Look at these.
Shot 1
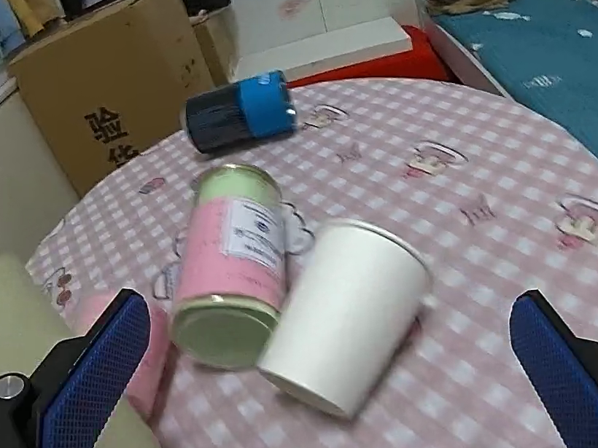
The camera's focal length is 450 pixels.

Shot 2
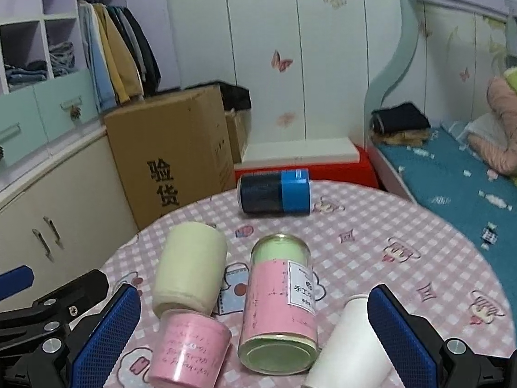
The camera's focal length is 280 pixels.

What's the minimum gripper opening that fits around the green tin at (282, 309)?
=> 63 mm.
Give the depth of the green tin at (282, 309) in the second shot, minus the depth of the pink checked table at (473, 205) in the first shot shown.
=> -101 mm.
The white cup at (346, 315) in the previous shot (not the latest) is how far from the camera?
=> 206 mm.
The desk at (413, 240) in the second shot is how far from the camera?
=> 355 mm.
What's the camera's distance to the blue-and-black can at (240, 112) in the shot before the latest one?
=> 447 mm.
